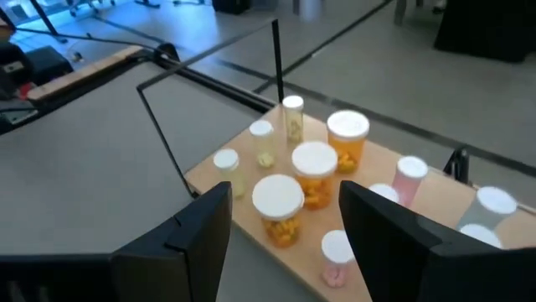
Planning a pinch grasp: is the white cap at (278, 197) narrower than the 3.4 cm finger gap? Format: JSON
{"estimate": false}
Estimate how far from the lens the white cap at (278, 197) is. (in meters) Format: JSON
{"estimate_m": 0.237}
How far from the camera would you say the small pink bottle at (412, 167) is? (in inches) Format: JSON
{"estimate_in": 9.8}
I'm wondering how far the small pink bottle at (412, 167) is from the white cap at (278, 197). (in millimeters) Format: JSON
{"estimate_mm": 127}
